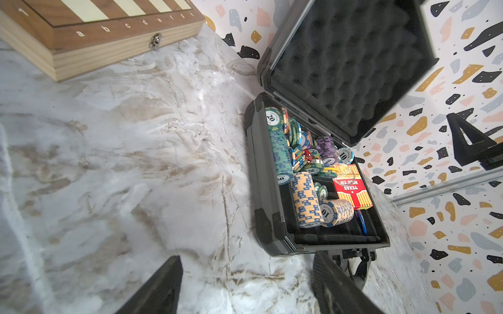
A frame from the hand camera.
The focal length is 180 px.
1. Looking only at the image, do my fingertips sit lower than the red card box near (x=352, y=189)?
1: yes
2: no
1
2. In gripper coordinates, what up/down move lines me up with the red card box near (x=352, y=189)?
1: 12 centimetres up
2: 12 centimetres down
2
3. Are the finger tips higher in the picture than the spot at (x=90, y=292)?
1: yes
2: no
1
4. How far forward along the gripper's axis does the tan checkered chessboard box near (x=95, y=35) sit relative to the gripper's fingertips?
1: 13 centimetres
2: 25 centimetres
1
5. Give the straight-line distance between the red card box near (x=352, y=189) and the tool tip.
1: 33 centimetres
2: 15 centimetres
1
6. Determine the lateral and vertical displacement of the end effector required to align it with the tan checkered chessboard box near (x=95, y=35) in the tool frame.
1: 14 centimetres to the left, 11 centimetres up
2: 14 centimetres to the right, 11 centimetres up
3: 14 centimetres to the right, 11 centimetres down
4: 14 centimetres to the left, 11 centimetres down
1
